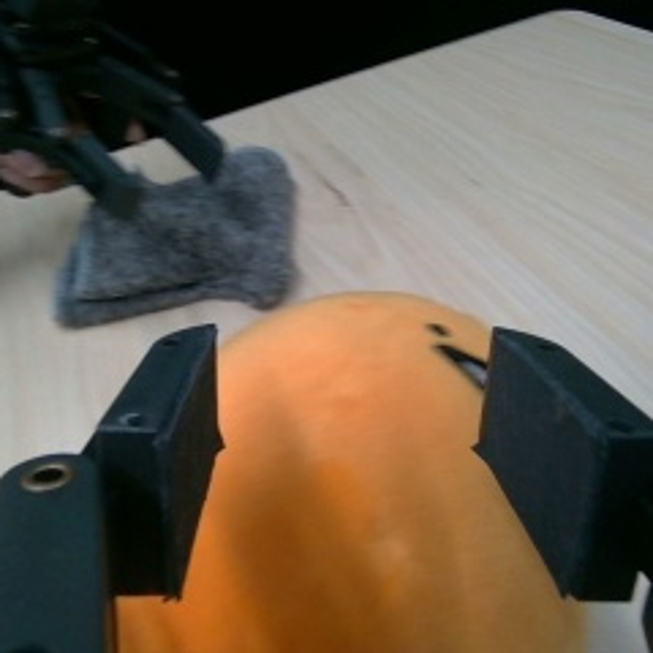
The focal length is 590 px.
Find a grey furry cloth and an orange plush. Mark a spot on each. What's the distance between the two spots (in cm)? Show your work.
Grey furry cloth: at (199, 248), depth: about 33.2 cm
Orange plush: at (330, 556), depth: about 12.2 cm
Gap in the image plane: about 10.9 cm
Depth gap = 33.2 - 12.2 = 21.0 cm
Straight-line distance = sqrt(gap in the image plane^2 + depth gap^2) = sqrt(10.9^2 + 21.0^2) = 23.7 cm
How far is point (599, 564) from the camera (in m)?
0.075
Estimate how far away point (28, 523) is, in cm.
5.9
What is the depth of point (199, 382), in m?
0.089
